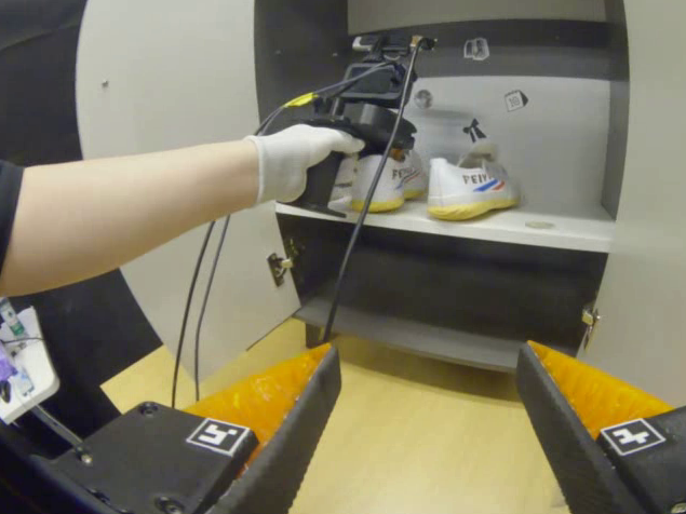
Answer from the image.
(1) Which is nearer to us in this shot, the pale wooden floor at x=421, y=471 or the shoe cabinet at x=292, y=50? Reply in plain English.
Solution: The pale wooden floor, I think.
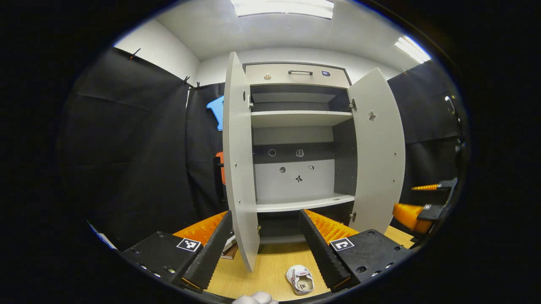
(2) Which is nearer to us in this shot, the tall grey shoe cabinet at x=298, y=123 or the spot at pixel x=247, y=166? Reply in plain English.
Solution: The spot at pixel x=247, y=166, I think.
